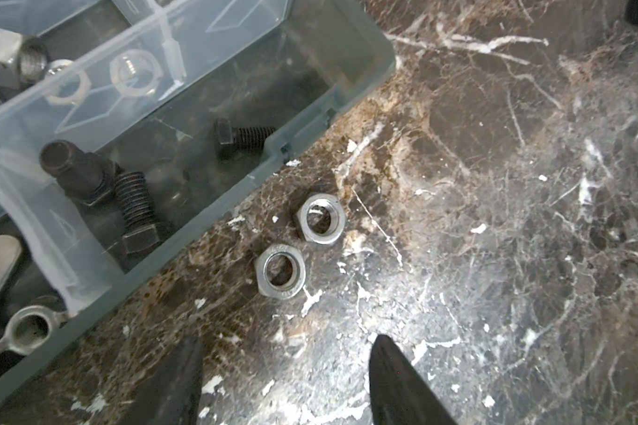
In the camera's view, which way would the bolt @ column 84, row 172 need to slide to line up with the silver nut @ column 284, row 291: left or right?
1. right
2. left
Answer:
1
If a horizontal line swept up the image from its bottom edge, which would it touch first, the silver nut @ column 284, row 291 or the bolt @ column 84, row 172?
1. the bolt
2. the silver nut
Answer:
2
Starting your eye at the black screw @ column 150, row 230 in the image and moving it to the silver nut @ column 284, row 291, does your gaze move right or left?
1. right
2. left
Answer:
1
In a coordinate system for this image where y increases upward, would the silver nut @ column 284, row 291 get a lower y value than the bolt @ column 84, row 172?
1. yes
2. no
Answer:
1
